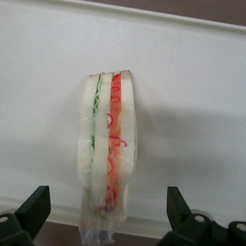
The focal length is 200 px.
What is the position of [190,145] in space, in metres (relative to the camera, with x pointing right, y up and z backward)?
(0.081, -0.027, -0.238)

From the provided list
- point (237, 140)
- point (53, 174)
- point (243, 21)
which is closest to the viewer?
point (243, 21)

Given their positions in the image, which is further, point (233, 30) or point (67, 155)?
point (67, 155)

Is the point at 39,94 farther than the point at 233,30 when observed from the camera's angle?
Yes

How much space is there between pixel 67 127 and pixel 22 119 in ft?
0.179

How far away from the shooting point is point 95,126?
182mm

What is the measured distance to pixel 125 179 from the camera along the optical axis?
0.159 metres

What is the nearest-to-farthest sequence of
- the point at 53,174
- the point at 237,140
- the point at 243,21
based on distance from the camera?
the point at 243,21
the point at 237,140
the point at 53,174

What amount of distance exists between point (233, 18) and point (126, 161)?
0.595 feet

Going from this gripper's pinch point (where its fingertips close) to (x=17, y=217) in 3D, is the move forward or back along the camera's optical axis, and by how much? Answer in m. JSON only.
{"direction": "back", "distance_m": 0.050}

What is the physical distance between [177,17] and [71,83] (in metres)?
0.133

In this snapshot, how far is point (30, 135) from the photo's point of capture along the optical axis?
0.806ft

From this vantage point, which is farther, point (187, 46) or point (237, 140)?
point (237, 140)

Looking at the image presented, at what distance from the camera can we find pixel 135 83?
0.223 meters

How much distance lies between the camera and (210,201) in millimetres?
256

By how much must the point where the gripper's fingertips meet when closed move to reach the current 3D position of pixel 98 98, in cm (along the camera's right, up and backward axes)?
(-1.5, 7.9, -4.1)

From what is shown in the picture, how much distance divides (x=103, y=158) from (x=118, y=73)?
10.2cm

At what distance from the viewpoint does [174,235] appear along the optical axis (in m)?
0.084

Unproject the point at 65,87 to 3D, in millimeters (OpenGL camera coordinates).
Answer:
(-66, 41, -229)

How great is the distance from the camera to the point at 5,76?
22.9cm

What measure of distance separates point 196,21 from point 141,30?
5.6 centimetres

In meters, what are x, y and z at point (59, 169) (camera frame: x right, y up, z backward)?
(-0.082, -0.060, -0.256)

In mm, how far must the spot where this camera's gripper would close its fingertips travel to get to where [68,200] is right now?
131

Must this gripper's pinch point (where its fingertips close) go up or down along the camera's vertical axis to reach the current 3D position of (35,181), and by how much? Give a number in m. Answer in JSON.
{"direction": "down", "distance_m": 0.023}

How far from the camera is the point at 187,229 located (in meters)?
0.095

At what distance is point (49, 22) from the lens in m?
0.212

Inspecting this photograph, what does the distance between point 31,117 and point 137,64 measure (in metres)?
0.140
